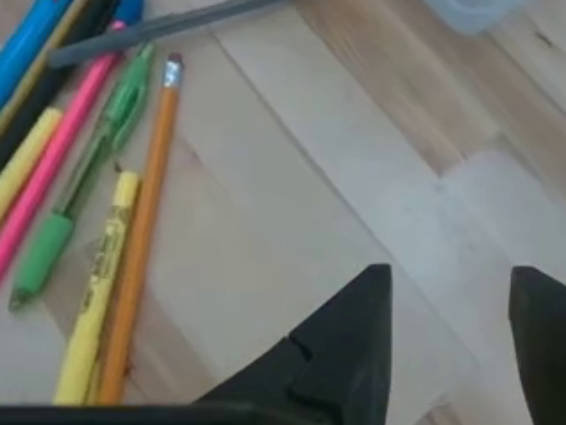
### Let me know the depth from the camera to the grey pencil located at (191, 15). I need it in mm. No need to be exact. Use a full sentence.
The grey pencil located at (191, 15) lies at roughly 310 mm from the camera.

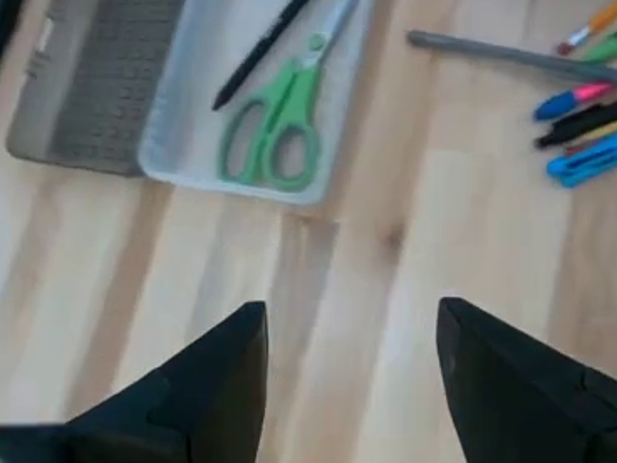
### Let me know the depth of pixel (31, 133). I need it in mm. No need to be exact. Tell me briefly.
Pixel (31, 133) lies at roughly 433 mm from the camera.

